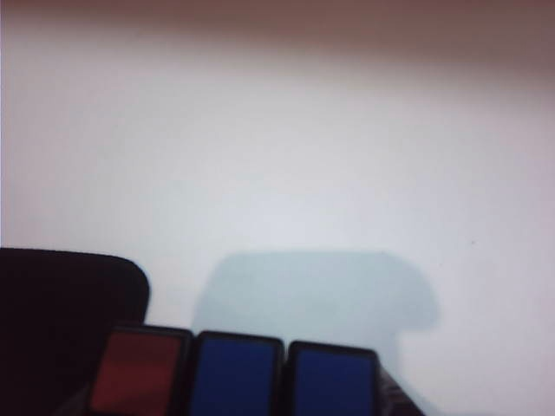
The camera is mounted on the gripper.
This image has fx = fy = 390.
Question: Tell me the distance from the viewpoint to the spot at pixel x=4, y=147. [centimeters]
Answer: 18.0 cm, roughly.

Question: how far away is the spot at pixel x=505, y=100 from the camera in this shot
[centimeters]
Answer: Around 18.6 cm.

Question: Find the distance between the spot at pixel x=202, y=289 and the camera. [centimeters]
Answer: 14.7 cm from the camera.

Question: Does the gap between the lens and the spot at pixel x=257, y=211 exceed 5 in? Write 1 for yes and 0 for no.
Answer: 1

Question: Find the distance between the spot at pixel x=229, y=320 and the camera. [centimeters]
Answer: Around 14.1 cm.

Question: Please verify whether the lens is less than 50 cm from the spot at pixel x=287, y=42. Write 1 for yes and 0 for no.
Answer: 1

